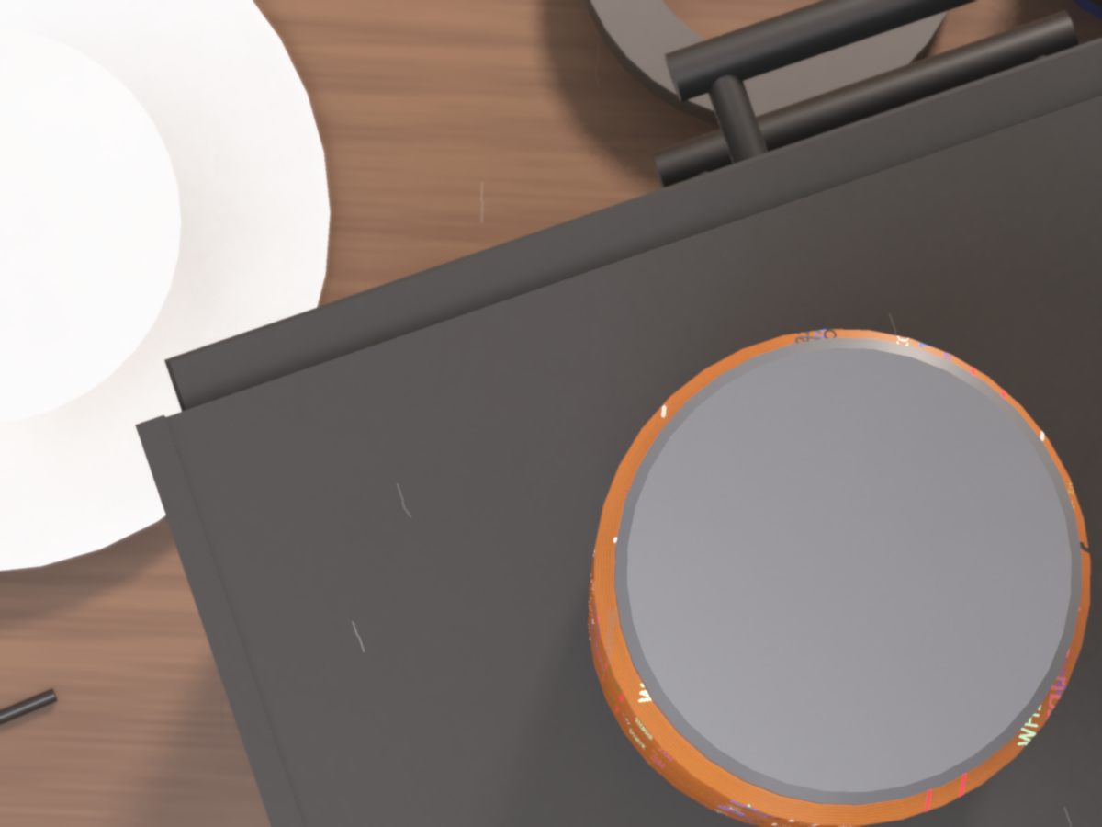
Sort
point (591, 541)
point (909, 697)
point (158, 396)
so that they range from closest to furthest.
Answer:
point (909, 697) < point (591, 541) < point (158, 396)

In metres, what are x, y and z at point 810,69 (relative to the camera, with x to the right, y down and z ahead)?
(0.074, -0.098, 1.392)

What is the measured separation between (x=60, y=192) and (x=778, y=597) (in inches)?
24.62

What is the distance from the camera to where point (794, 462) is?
819 mm

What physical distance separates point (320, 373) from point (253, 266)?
17.18 inches

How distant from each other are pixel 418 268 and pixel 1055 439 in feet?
1.539

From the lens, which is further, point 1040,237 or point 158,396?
point 158,396

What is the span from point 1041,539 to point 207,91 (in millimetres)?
625

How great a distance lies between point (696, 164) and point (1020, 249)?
22.7 centimetres

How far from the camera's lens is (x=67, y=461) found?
139.5 centimetres

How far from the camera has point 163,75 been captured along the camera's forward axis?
1.408 meters

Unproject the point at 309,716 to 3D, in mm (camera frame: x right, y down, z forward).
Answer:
(-47, 59, 960)

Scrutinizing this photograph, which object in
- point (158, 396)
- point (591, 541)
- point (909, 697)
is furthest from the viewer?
point (158, 396)

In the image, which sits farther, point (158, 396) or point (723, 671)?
point (158, 396)

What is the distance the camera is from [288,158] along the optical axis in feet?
4.593

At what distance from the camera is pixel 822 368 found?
82.1 cm

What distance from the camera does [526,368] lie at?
0.966 meters

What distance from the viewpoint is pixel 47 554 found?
1.388 metres

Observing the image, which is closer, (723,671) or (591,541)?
(723,671)

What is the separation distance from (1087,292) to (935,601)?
0.166m

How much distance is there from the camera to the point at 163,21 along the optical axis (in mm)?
1406

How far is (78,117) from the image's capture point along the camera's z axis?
4.629ft

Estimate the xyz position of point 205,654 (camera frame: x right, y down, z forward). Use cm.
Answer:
(-9.9, 6.9, 140.0)
